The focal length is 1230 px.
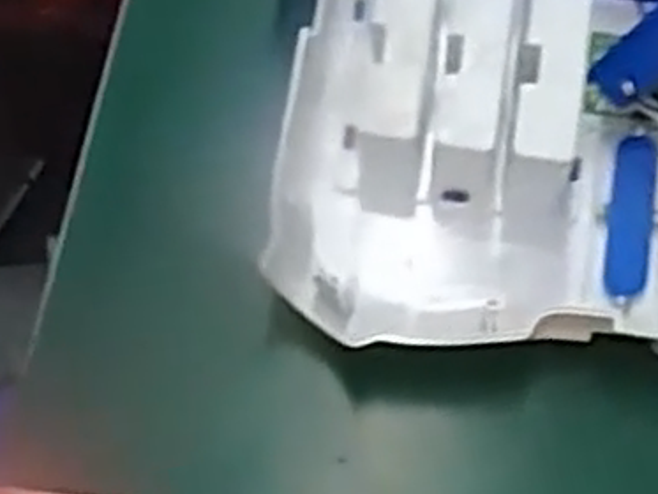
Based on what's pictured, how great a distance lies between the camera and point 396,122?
36.8cm

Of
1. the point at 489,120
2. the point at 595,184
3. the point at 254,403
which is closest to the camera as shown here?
the point at 489,120

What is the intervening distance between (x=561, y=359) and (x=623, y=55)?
97mm

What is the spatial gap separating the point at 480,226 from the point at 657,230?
2.24 inches

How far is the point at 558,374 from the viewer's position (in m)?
0.402

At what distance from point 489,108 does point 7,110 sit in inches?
24.27

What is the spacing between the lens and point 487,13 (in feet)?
1.225

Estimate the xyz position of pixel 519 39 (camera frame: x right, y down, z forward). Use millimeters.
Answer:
(58, -63, 372)

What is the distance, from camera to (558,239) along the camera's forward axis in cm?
40.5

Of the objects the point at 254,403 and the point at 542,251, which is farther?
the point at 254,403

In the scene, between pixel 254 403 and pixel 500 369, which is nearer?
pixel 500 369

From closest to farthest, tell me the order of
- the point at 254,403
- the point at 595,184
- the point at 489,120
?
the point at 489,120 < the point at 595,184 < the point at 254,403

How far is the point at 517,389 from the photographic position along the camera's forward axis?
1.350ft

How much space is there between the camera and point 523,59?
369 mm

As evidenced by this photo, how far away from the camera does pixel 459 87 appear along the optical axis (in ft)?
1.215

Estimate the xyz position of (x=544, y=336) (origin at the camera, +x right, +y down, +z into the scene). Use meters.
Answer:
(0.065, 0.027, 0.377)

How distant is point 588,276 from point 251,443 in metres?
0.223

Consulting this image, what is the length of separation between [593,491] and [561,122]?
0.162m

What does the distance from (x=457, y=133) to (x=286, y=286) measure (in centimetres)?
7.3

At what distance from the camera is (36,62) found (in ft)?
3.026

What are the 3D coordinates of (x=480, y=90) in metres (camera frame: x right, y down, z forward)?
(0.046, -0.047, 0.369)

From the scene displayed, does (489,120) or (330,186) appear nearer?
(489,120)

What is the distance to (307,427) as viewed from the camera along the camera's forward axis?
0.566 metres
